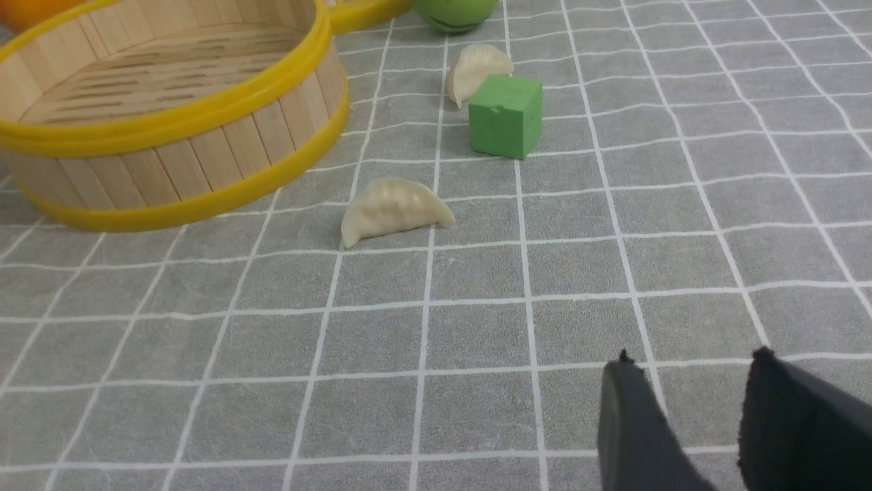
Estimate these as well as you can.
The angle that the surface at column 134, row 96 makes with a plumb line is 89°.
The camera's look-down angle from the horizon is 42°.
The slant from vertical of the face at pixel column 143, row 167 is 3°.
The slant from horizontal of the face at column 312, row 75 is 88°.
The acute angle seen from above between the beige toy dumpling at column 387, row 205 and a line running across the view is 9°.
